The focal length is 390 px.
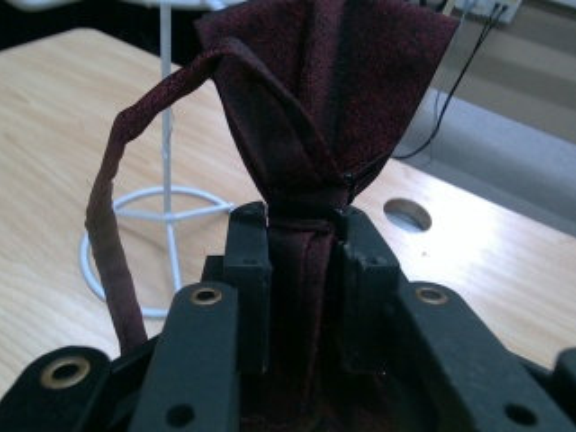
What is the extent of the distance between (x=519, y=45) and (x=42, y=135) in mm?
1251

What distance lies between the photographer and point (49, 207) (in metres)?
0.324

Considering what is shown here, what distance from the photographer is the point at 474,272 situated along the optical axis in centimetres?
36.0

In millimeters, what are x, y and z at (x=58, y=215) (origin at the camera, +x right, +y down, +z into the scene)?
(-196, -1, 321)

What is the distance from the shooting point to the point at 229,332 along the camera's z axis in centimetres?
6.0

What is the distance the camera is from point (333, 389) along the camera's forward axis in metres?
0.089

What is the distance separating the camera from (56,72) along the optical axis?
48.0cm

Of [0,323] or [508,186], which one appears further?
[508,186]

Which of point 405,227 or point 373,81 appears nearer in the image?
point 373,81

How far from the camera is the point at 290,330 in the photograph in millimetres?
85

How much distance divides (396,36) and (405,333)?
0.061 meters

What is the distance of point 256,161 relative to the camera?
88mm

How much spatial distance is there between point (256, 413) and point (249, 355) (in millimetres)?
25

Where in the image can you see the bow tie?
[333,81]

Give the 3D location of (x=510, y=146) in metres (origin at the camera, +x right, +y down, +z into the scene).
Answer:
(0.958, -0.300, 1.744)

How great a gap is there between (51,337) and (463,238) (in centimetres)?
36.0

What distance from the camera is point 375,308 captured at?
0.252 ft

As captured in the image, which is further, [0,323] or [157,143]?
[157,143]
